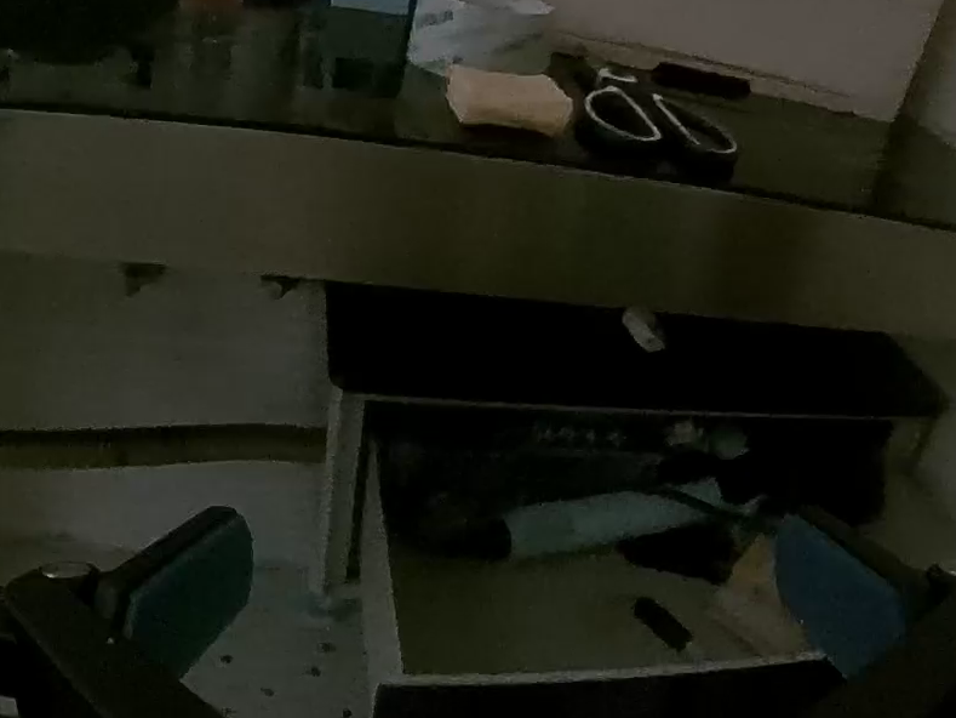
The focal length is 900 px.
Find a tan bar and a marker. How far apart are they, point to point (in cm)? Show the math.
Tan bar: at (513, 98), depth ~ 42.2 cm
Marker: at (664, 620), depth ~ 58.1 cm
Difference in the image plane ~ 32.9 cm
Depth difference = 58.1 - 42.2 = 15.9 cm
Straight-line distance = sqrt(difference in the image plane**2 + depth difference**2) = sqrt(32.9**2 + 15.9**2) = 36.5 cm
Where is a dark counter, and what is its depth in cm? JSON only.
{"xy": [325, 177], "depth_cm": 38.6}
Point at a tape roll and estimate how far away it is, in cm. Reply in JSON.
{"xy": [476, 26], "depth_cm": 47.4}
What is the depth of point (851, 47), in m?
0.634
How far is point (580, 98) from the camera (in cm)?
50.3
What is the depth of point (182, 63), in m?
0.425
